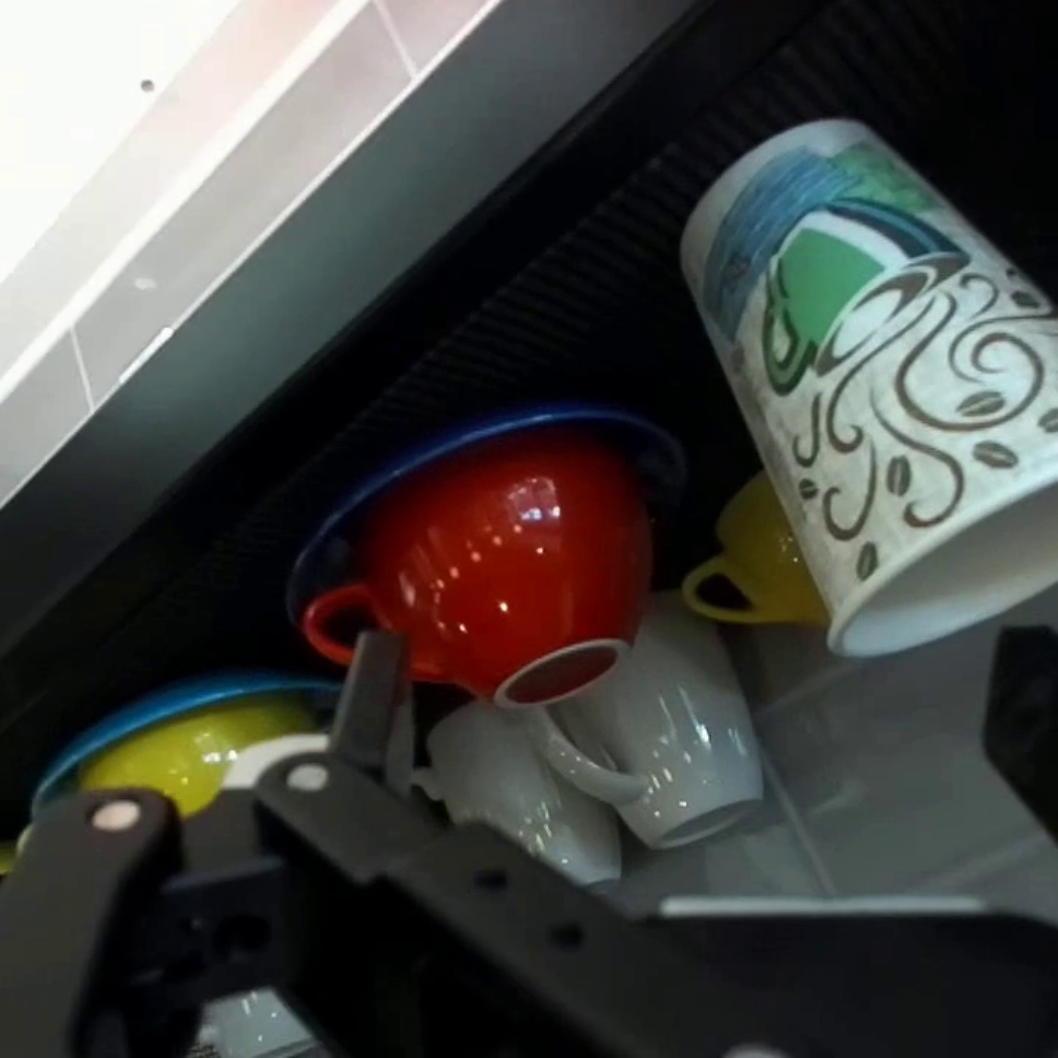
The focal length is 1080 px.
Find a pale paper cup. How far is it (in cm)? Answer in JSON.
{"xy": [922, 382], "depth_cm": 21.8}
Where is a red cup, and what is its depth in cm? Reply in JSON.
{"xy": [509, 557], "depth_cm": 31.0}
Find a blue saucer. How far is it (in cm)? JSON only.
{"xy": [338, 526], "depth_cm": 30.8}
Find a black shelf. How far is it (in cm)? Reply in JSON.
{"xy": [567, 279], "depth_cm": 27.9}
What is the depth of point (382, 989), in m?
0.098
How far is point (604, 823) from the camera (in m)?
0.520
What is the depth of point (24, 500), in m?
0.333
